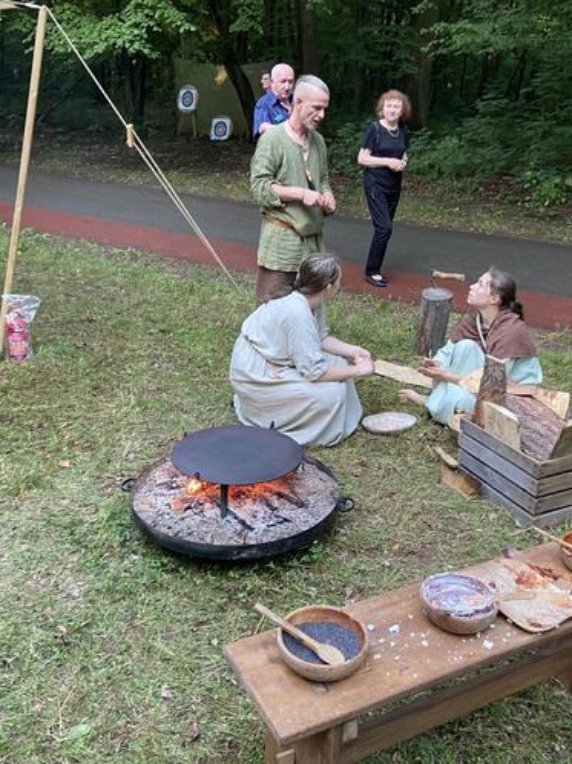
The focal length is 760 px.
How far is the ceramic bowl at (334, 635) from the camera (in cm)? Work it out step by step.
Edges: (276, 644), (369, 644)
Real size ≈ 27.2 cm
Size in pixels = 369 - 276 = 93 px
Distance = focal length · real size / size in pixels = 760 · 27.2 / 93 = 222.3 cm
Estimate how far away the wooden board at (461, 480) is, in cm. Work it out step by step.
Edges: (441, 469), (479, 494)
Real size ≈ 24.4 cm
Size in pixels = √((479 - 441)² + (494 - 469)²) = 45 px
Distance = focal length · real size / size in pixels = 760 · 24.4 / 45 = 412.1 cm
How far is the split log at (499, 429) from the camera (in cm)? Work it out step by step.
Edges: (483, 402), (519, 451)
Real size ≈ 30.3 cm
Size in pixels = √((519 - 483)² + (451 - 402)²) = 61 px
Distance = focal length · real size / size in pixels = 760 · 30.3 / 61 = 377.5 cm
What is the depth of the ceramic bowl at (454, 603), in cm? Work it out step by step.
Edges: (421, 602), (497, 602)
Real size ≈ 23.9 cm
Size in pixels = 497 - 421 = 76 px
Distance = focal length · real size / size in pixels = 760 · 23.9 / 76 = 239.0 cm
